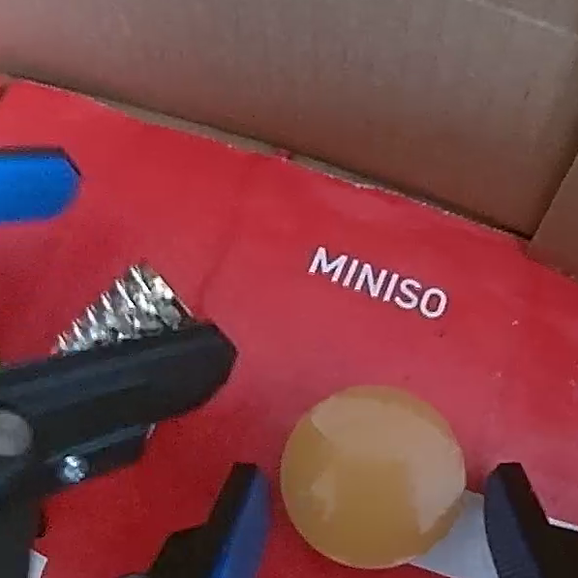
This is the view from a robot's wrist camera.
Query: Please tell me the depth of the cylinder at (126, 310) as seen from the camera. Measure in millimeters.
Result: 110 millimeters.
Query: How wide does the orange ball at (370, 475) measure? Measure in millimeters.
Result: 37 millimeters.
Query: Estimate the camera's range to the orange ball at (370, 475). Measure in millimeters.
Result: 112 millimeters.
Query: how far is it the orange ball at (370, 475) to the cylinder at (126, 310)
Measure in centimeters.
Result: 5.8 centimeters.
